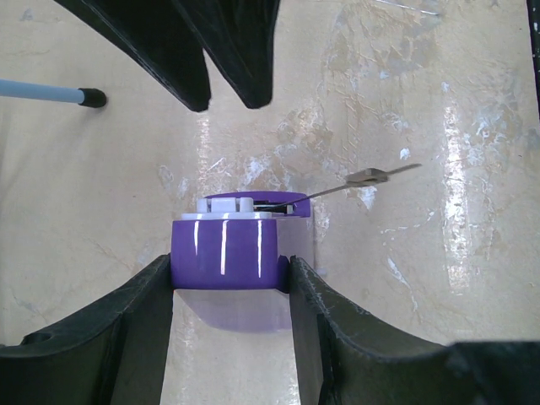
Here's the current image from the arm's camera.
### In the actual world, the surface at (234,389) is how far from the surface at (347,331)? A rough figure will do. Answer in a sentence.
The surface at (234,389) and the surface at (347,331) are 27 cm apart.

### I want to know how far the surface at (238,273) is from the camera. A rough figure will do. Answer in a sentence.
The surface at (238,273) appears at a camera distance of 12 cm.

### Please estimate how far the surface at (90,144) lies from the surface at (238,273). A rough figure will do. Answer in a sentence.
The segment joining the surface at (90,144) and the surface at (238,273) has a length of 31 cm.

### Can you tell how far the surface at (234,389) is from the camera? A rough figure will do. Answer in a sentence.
From the viewpoint of this photo, the surface at (234,389) is 30 cm away.

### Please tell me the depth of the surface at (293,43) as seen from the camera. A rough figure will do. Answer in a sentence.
The surface at (293,43) sits 36 cm from the camera.

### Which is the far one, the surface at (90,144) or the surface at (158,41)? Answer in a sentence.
From the camera's viewpoint, the farther of the surface at (90,144) and the surface at (158,41) is the surface at (90,144).

